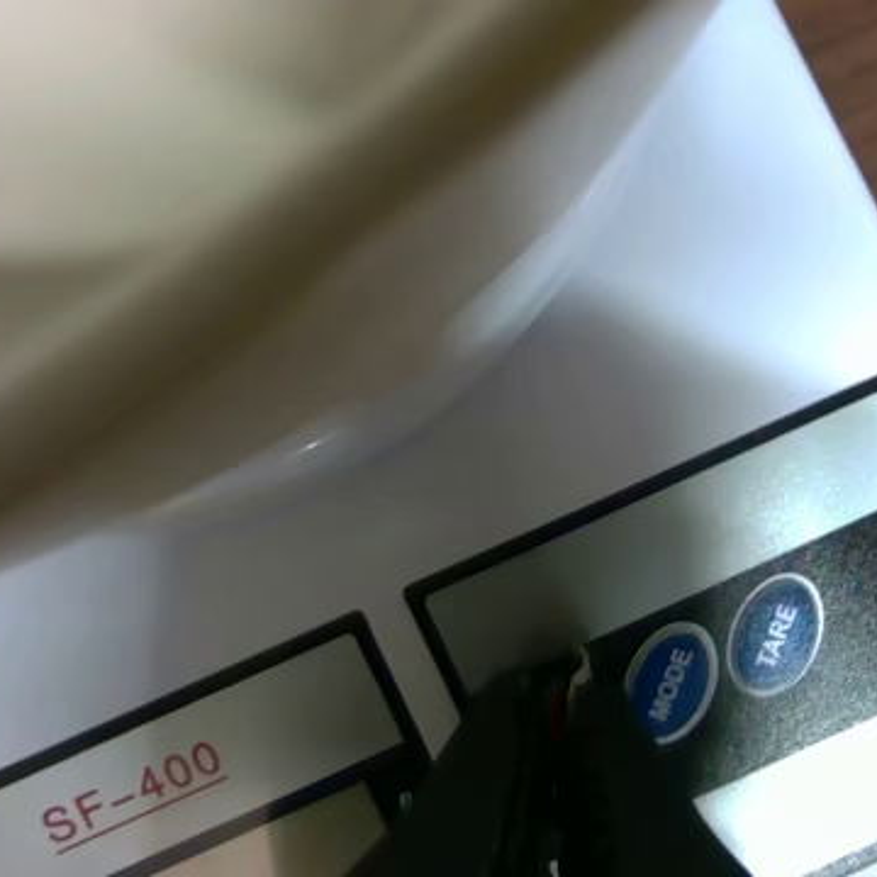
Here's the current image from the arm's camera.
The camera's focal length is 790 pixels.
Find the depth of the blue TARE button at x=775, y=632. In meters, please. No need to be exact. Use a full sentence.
The blue TARE button at x=775, y=632 appears at a camera distance of 0.10 m.
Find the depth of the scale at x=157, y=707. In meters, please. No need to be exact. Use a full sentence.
The scale at x=157, y=707 appears at a camera distance of 0.10 m.
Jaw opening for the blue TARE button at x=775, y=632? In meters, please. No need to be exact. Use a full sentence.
From the image, the width of the blue TARE button at x=775, y=632 is estimated at 0.01 m.
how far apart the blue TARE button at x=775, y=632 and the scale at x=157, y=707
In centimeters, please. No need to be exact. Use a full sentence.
The Euclidean distance from the blue TARE button at x=775, y=632 to the scale at x=157, y=707 measures 8 cm.
